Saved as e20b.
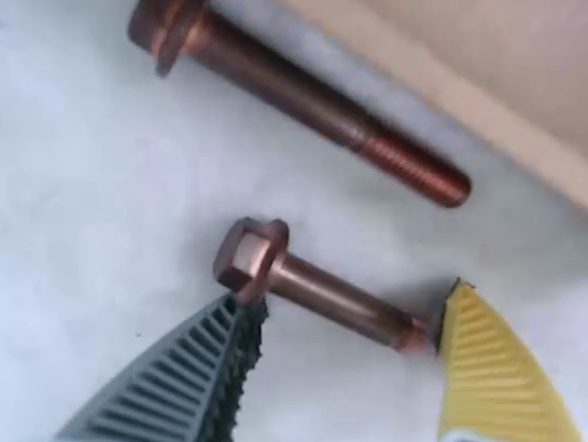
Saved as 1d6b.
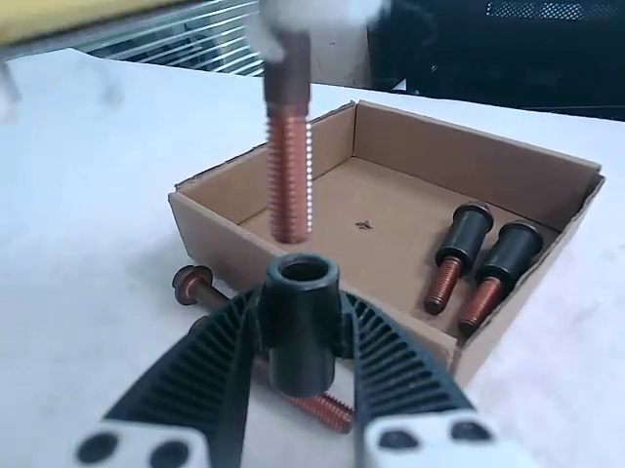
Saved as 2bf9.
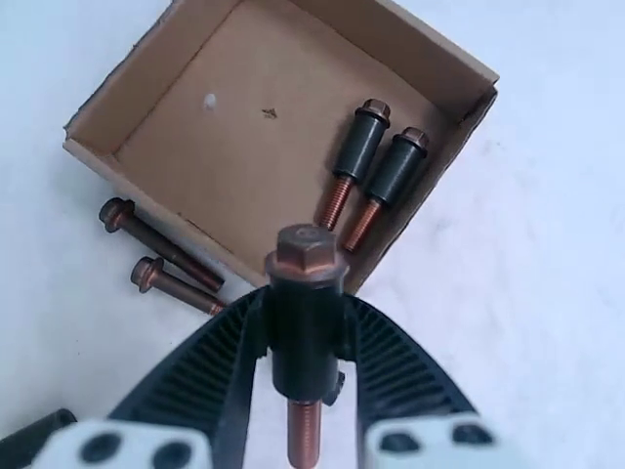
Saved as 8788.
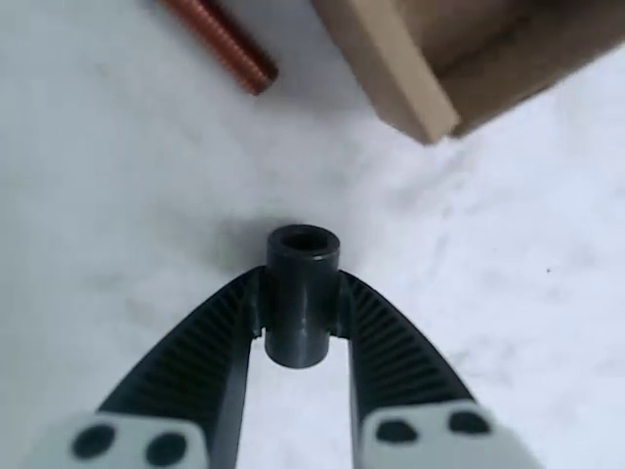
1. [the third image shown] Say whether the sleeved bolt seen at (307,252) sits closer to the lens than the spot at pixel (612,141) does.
Yes
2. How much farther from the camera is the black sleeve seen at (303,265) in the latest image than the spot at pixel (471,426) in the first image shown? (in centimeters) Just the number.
2.7
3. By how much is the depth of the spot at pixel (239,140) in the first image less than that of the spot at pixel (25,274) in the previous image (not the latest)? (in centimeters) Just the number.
15.5
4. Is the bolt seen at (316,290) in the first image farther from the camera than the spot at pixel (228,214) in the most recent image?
No
